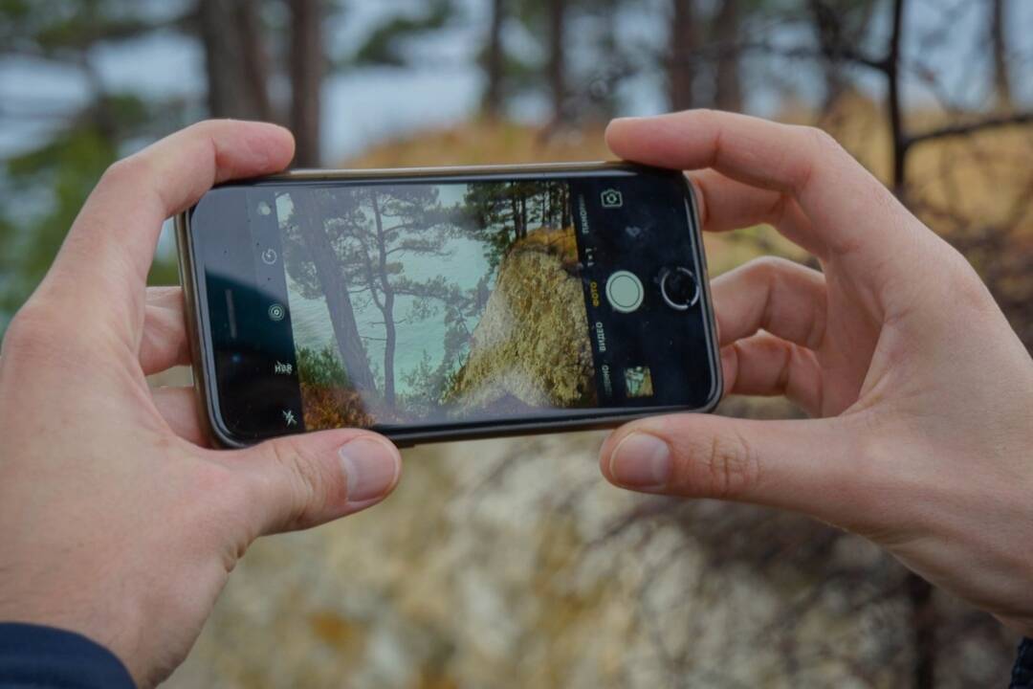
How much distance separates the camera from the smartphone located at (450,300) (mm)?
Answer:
I'd estimate 398mm.
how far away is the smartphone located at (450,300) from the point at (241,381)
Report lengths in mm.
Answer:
Close to 60mm.
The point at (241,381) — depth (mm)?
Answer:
379mm from the camera.
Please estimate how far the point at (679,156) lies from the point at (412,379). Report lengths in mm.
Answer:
approx 96mm
